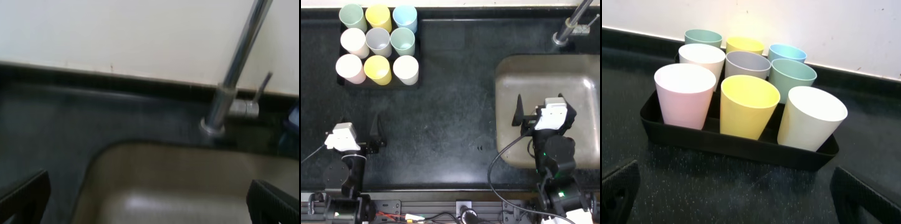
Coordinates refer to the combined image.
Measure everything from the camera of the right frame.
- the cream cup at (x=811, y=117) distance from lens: 231mm
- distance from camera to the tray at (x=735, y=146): 264mm
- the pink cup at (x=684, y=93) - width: 66mm
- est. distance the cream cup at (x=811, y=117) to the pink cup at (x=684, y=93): 147mm
